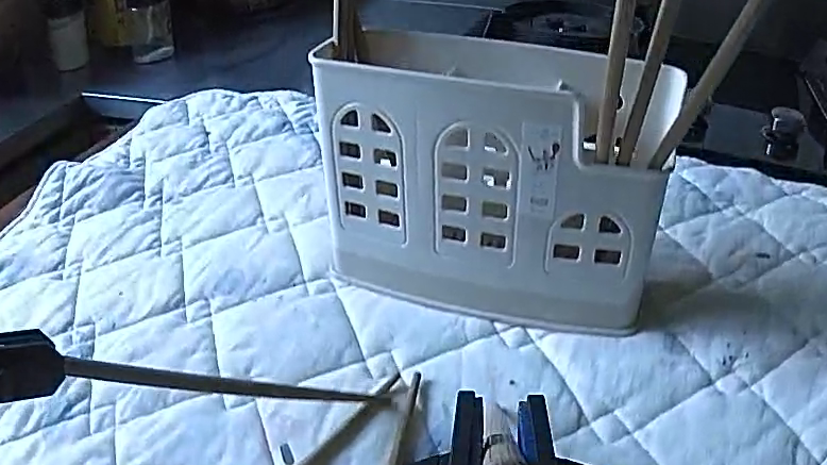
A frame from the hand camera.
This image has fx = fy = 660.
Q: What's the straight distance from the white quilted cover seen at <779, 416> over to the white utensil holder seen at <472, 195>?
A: 205 mm
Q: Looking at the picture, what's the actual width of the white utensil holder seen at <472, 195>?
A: 187 mm
